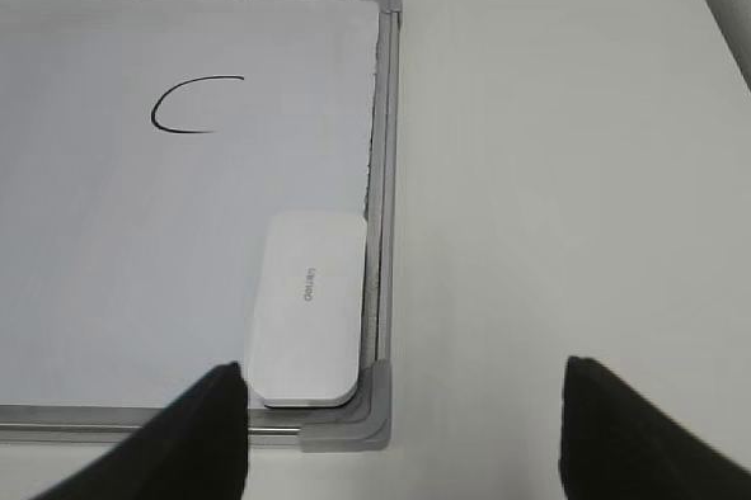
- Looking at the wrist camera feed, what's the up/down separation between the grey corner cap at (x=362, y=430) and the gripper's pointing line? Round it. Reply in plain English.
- To bring the jaws onto the grey corner cap at (x=362, y=430) vertically in the wrist view, the gripper should travel 5in down.
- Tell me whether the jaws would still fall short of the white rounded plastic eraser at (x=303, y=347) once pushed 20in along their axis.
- no
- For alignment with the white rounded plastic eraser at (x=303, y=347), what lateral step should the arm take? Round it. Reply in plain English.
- The lateral move that lines the hand up with the white rounded plastic eraser at (x=303, y=347) is 2in left.
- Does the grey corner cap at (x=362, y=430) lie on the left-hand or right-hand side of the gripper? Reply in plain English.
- The lateral correction needed for the grey corner cap at (x=362, y=430) is to the left.
